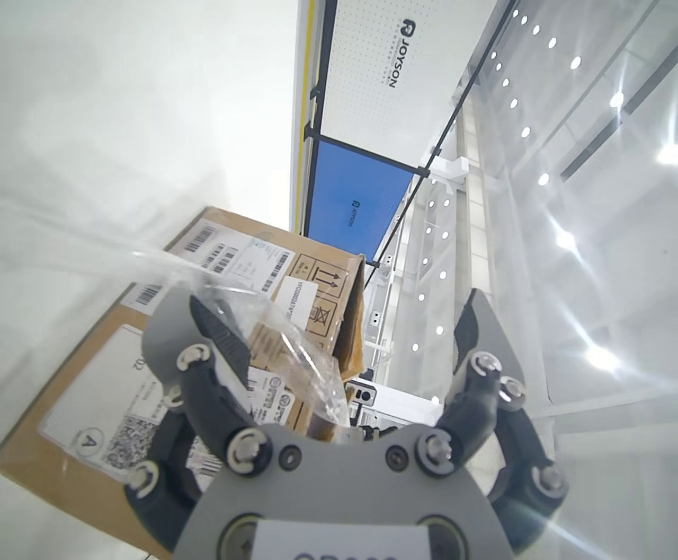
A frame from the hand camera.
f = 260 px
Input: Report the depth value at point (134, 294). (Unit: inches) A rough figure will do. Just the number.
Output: 7
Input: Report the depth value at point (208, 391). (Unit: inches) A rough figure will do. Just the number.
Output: 3
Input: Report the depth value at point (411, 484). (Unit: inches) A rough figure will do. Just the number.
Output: 2
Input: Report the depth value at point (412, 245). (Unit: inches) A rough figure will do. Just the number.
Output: 364
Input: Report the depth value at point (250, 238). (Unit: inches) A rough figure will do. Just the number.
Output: 9
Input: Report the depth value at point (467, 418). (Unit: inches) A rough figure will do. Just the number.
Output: 3
